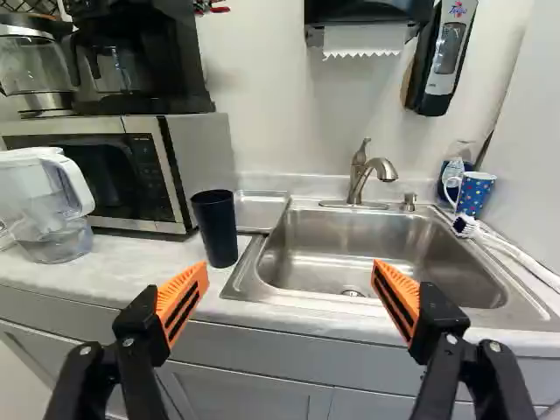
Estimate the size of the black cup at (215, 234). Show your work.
True span ≈ 18.1 cm
Edges: (211, 190), (218, 267)
Span in pixels = √((218 − 211)² + (267 − 190)²) = 77 px
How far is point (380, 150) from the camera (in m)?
0.78
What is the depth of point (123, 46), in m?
0.50
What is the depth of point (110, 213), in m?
0.57
